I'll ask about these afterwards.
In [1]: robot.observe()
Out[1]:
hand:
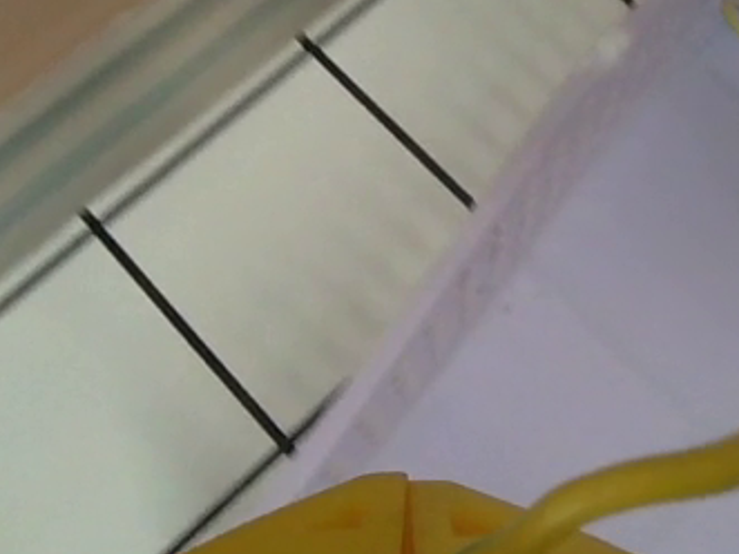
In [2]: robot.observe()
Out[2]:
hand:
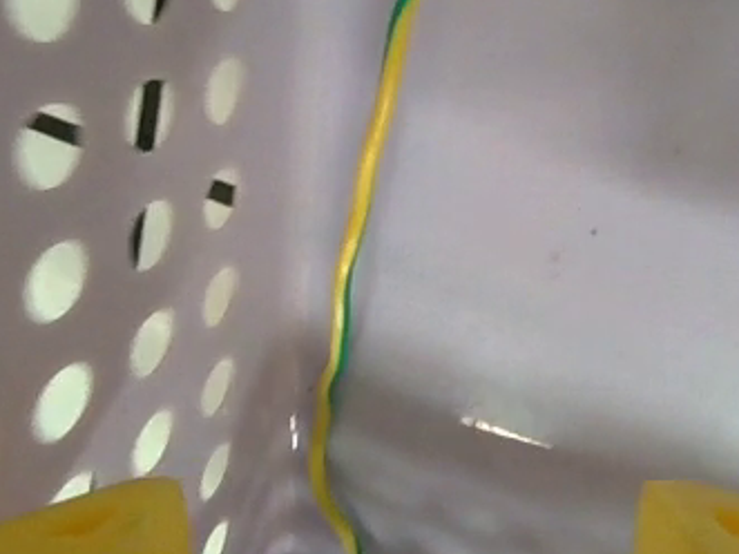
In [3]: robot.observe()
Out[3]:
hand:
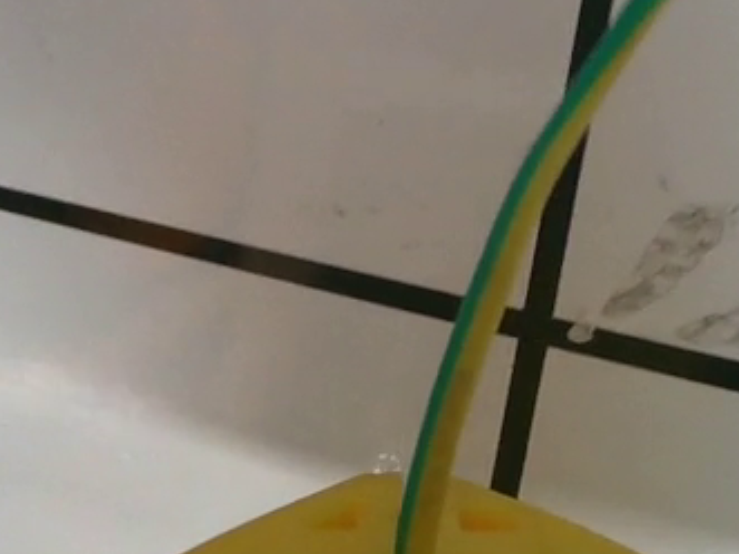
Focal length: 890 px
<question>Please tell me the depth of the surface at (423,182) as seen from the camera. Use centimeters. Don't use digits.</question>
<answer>twelve centimetres</answer>
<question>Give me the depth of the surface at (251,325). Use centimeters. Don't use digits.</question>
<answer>thirteen centimetres</answer>
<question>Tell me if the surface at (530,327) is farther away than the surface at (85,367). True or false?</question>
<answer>false</answer>
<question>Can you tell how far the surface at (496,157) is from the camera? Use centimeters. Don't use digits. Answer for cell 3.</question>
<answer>eleven centimetres</answer>
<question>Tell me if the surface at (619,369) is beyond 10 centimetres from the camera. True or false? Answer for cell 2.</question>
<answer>true</answer>
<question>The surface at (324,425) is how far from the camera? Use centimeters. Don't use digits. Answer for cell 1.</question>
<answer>twenty-one centimetres</answer>
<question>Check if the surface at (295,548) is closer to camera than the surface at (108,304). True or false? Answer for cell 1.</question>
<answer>true</answer>
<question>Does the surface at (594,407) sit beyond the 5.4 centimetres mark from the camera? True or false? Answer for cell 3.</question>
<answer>true</answer>
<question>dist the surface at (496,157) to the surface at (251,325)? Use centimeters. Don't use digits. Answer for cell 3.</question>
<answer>four centimetres</answer>
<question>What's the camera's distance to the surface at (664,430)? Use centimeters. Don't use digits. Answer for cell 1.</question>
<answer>twenty-eight centimetres</answer>
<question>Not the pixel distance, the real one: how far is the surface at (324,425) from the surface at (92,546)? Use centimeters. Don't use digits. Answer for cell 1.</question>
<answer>twelve centimetres</answer>
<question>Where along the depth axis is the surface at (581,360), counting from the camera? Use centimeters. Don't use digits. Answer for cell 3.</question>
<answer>eleven centimetres</answer>
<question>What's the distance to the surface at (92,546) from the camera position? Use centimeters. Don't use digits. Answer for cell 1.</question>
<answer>twenty-eight centimetres</answer>
